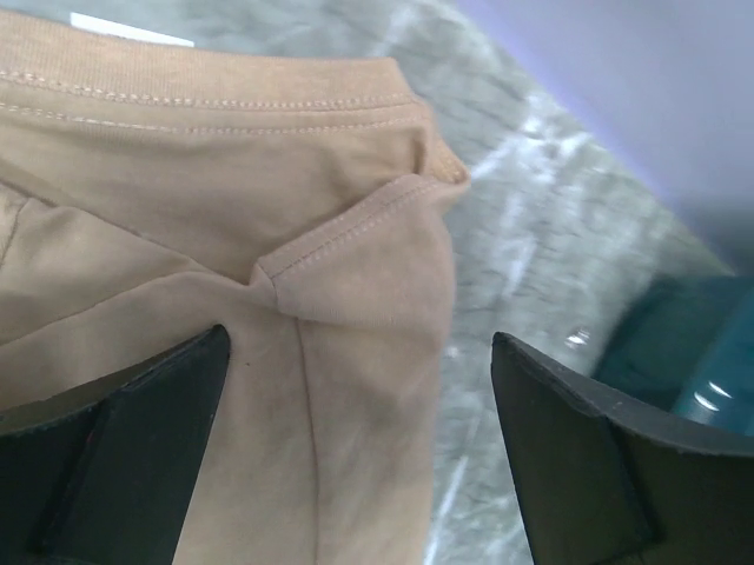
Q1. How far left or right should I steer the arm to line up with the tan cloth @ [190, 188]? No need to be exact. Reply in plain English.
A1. My estimate is 5 centimetres to the left.

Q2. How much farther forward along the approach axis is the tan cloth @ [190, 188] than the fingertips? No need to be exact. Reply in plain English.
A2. 3 centimetres more.

